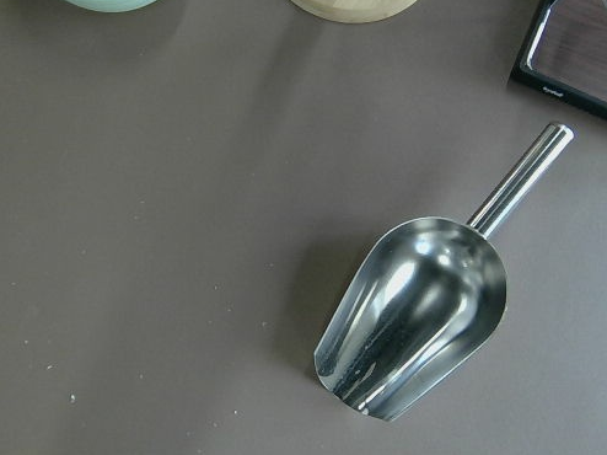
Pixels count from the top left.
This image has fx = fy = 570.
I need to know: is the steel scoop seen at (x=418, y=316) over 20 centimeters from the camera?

yes

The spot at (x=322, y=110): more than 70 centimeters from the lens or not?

no

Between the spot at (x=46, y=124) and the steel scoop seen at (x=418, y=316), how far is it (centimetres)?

30.7

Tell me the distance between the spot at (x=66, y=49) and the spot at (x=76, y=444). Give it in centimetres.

29.0

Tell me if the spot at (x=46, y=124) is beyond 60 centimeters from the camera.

no

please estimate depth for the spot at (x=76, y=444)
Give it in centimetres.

39.0

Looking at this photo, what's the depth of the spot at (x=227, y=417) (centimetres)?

39.9

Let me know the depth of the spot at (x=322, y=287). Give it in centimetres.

41.6

